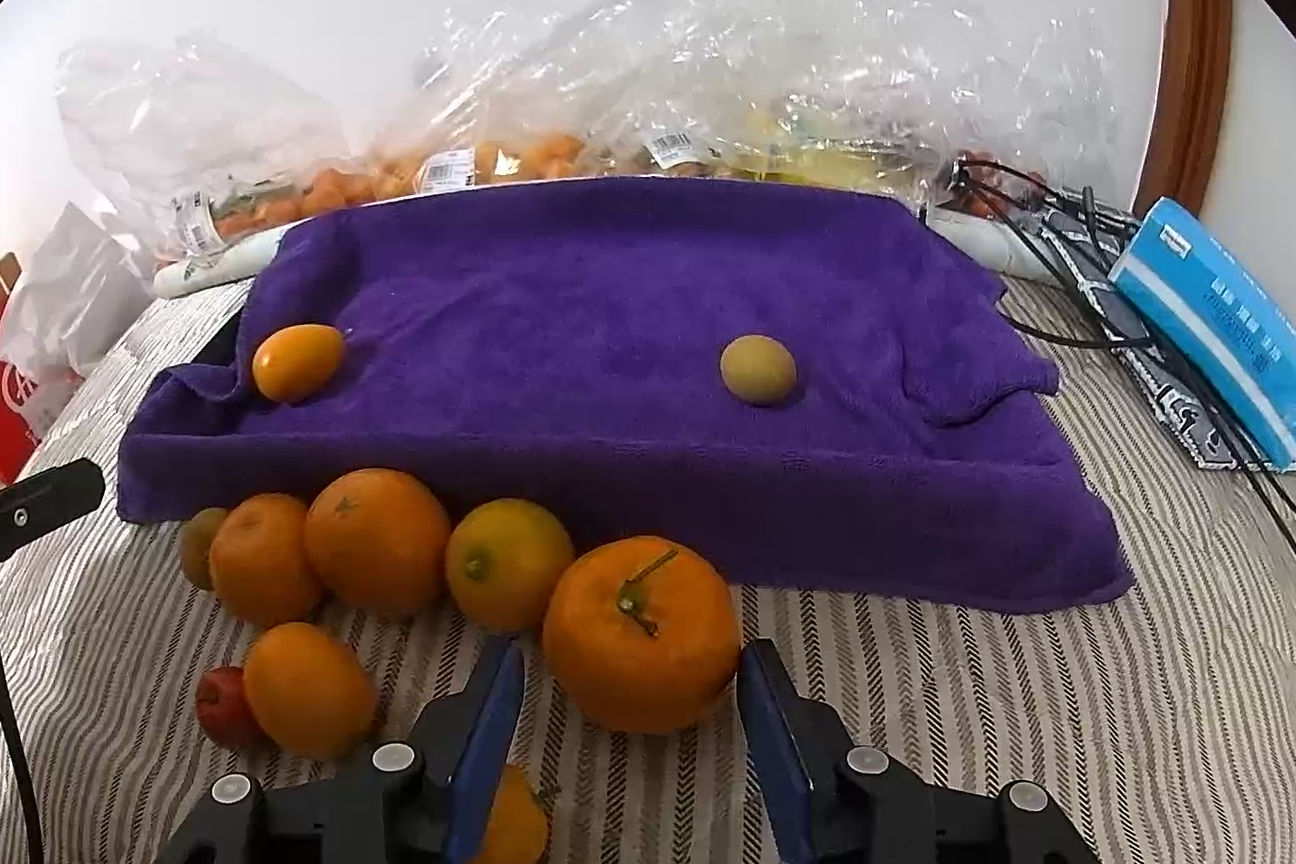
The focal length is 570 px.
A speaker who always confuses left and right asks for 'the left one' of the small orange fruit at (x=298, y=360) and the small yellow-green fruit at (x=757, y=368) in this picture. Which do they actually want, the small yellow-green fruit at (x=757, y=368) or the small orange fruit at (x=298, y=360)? the small yellow-green fruit
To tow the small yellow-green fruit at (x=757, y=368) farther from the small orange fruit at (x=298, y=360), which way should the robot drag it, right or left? right
